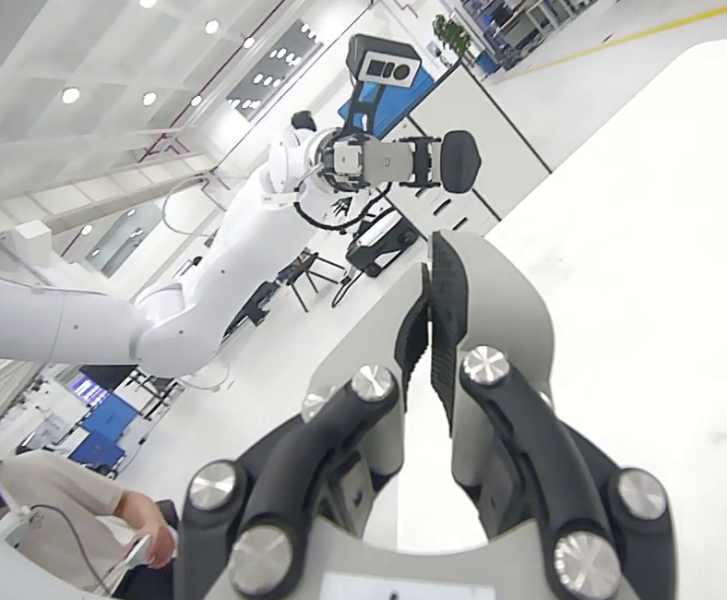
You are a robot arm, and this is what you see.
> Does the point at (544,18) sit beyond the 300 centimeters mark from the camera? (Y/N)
Y
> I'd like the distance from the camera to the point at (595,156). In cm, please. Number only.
55.0
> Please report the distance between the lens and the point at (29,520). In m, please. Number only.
1.155
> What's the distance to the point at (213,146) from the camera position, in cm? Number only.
609.4
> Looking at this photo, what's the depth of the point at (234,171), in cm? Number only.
597.1
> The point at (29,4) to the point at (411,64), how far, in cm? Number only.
430.5
